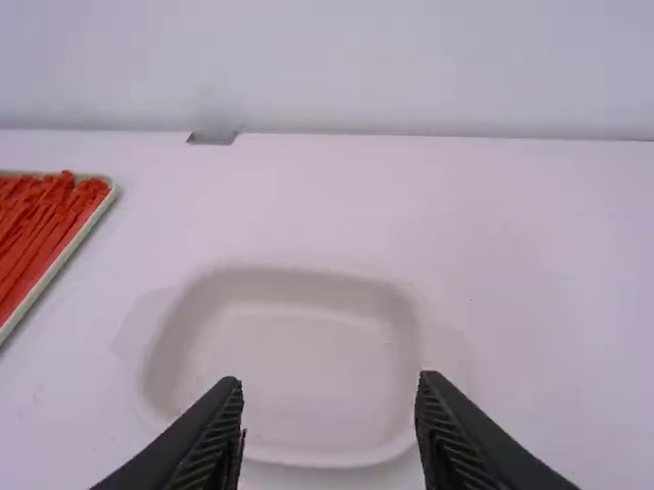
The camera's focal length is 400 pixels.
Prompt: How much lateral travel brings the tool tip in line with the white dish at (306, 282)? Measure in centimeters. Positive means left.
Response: 2.0

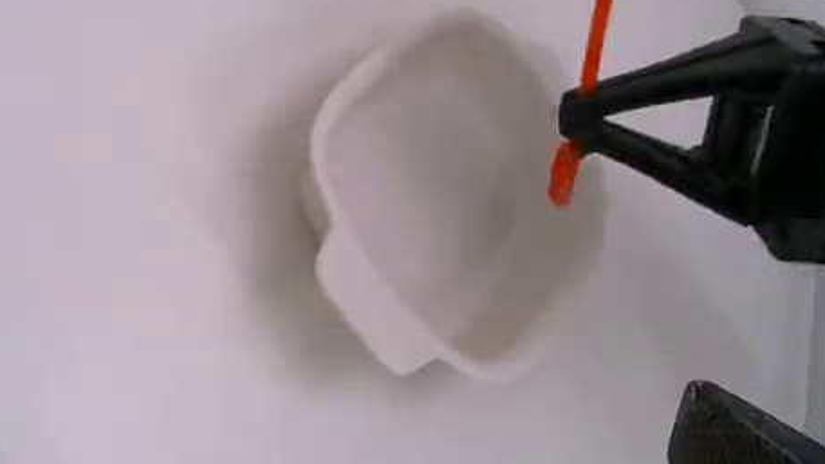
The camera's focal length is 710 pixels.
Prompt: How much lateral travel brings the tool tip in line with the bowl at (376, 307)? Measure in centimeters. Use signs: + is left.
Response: -1.7

